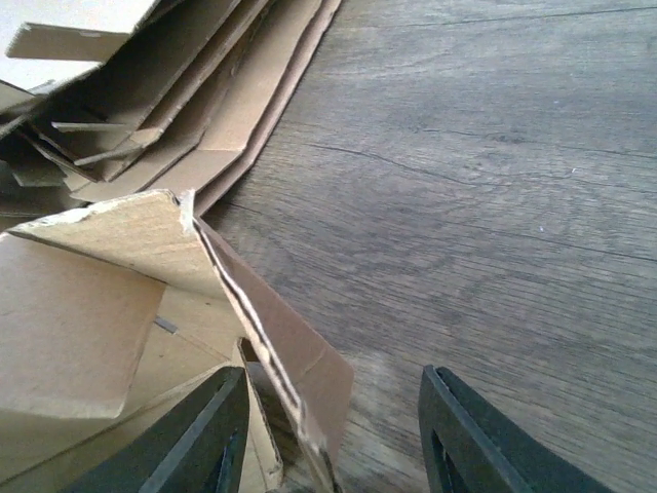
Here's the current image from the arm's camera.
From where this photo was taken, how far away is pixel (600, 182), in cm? 14.7 cm
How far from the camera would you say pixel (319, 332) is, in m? 0.162 m
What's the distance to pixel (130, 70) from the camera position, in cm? 24.8 cm
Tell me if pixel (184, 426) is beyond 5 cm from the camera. yes
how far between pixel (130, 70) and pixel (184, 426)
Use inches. 9.9 in
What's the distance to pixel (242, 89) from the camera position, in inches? 9.5 in
